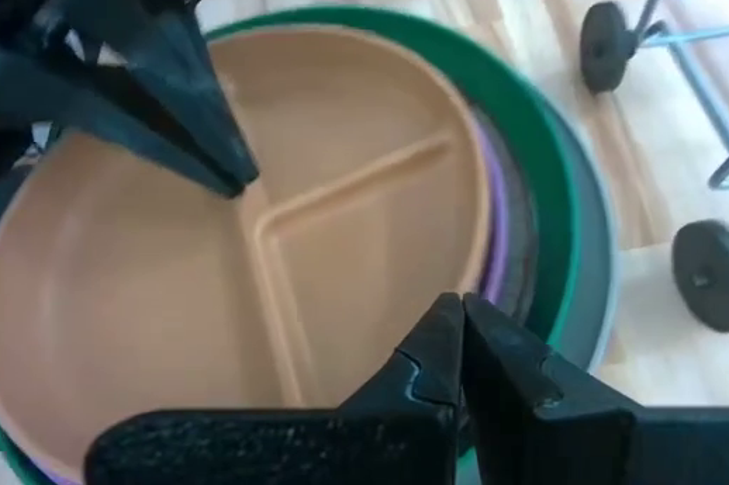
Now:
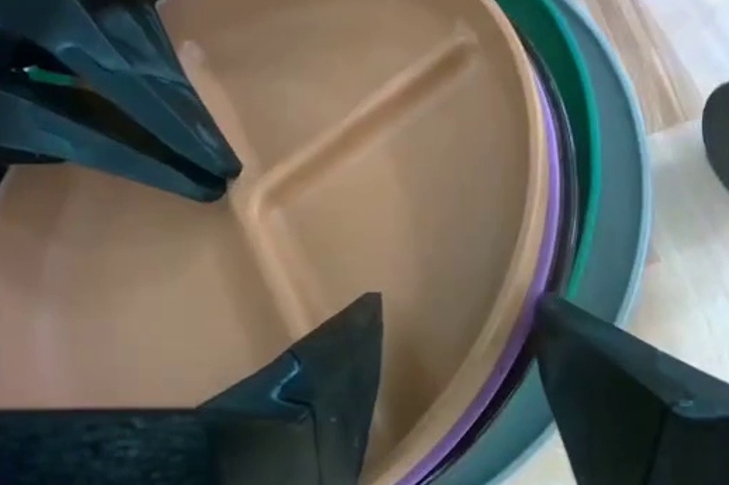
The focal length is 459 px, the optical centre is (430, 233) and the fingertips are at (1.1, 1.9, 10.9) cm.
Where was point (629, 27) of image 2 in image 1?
[622, 158]
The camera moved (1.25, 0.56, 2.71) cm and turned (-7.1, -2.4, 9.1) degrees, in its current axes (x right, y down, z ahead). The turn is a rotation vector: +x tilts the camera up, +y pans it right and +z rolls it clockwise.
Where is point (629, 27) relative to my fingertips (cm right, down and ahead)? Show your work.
Match in image 1: (622, 158)
Lens distortion: small
Corrected for the turn = (622, 158) rotated by (7.1, 2.4, -9.1) degrees = (632, 63)
Disparity in y = 63 - 27 = 36 px
Pixels from centre = 63 - 233 = -170 px
Depth = (focal length * move down - pixels from centre * move ahead) / disparity = (459 * 0.56 - (-170) * 2.71) / 36 = (257.04 - (-460.7)) / 36 = 717.74 / 36 = 19.9 cm
Right of the camera = (x - centre x) * depth / focal length = (629 - 430) * 19.9 / 459 = 8.6 cm
Down from the camera = (y - centre y) * depth / focal length = (27 - 233) * 19.9 / 459 = -8.9 cm
From the fingertips = (right, down, depth) - fingertips = (8.6, -8.9, 19.9) - (1.1, 1.9, 10.9) = (7.5, -10.8, 9.0) cm
If I closed now, would that point be between the fingertips? no
